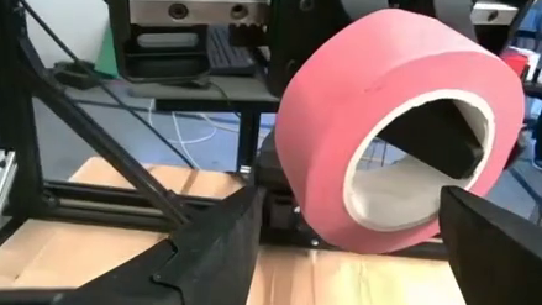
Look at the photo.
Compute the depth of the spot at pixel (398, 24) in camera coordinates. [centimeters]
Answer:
I'd say 8.8 cm.
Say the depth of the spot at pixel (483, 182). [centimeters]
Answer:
It's 10.5 cm away.
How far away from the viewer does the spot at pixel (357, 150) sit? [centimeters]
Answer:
Roughly 8.5 cm from the viewpoint.
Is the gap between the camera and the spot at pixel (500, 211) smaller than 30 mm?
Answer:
no
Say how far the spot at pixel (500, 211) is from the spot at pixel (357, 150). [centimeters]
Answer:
Close to 3.4 cm.
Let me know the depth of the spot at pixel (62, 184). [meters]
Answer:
0.665 m or so.
